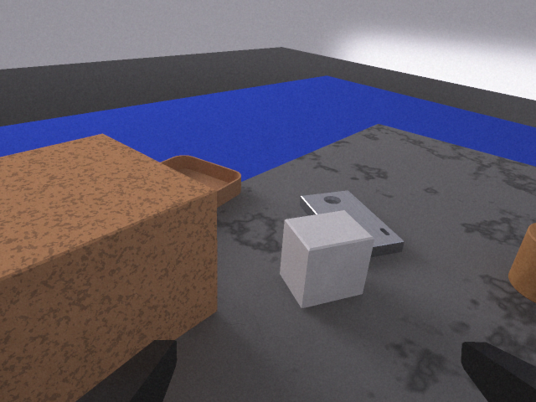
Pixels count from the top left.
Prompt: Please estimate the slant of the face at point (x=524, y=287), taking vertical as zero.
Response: 0°

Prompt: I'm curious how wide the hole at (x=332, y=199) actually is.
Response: 0.014 m

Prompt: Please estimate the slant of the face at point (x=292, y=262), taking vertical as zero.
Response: 0°

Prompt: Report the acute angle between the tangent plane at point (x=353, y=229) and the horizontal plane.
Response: 0°

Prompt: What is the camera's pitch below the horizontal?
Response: 29°

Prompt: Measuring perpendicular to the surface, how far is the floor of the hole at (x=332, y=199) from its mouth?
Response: 0.004 m

